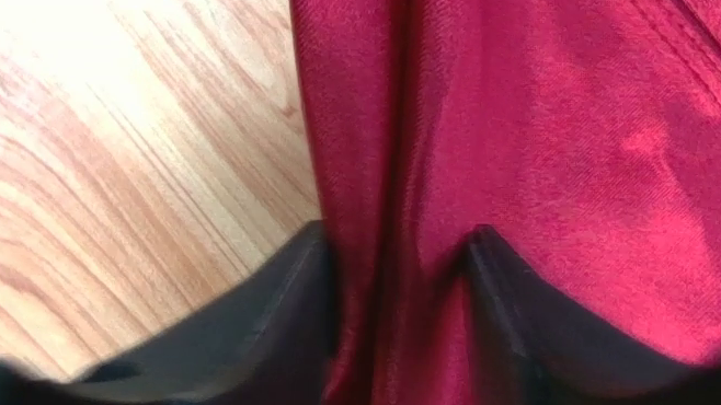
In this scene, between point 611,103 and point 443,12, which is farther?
point 611,103

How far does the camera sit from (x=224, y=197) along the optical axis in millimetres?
150

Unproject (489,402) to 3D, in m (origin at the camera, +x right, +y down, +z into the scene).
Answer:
(0.020, 0.031, 0.112)

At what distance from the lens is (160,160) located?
14.6cm

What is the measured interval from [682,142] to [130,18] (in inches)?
4.99

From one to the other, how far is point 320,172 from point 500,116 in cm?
4.2

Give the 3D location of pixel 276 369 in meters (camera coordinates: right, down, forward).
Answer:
(-0.010, 0.021, 0.091)

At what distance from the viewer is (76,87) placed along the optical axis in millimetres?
140

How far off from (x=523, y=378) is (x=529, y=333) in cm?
1.1

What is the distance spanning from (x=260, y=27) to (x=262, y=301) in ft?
0.219

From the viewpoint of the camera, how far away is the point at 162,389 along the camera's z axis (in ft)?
0.225

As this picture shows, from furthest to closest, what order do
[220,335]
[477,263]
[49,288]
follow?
[49,288], [477,263], [220,335]

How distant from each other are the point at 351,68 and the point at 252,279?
0.052 metres

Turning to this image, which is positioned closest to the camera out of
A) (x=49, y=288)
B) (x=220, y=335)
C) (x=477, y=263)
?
(x=220, y=335)

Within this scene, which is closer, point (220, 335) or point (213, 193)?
point (220, 335)

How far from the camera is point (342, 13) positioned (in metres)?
0.141

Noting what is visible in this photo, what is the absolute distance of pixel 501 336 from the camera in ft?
0.310

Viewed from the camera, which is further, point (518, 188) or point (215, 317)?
point (518, 188)

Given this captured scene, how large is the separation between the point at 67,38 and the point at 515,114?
94 millimetres

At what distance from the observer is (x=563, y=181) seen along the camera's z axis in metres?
0.160

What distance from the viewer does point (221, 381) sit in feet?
0.237

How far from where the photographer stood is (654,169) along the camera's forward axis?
164 mm

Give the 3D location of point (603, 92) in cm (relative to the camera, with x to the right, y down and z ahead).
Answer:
(5.6, -2.5, 15.9)
